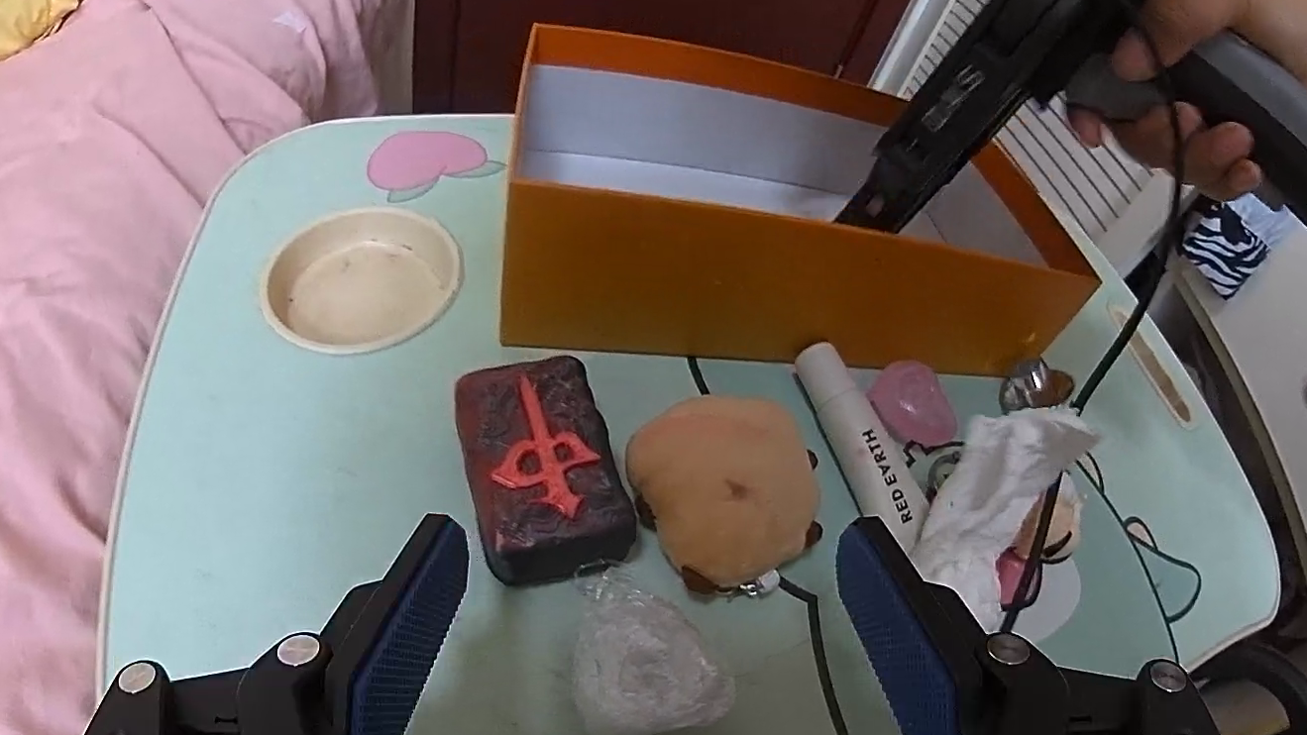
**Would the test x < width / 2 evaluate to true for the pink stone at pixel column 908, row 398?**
no

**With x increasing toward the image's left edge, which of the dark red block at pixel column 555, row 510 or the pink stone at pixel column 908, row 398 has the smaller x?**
the pink stone

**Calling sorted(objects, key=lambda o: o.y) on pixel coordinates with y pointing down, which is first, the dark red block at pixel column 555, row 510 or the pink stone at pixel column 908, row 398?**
the pink stone

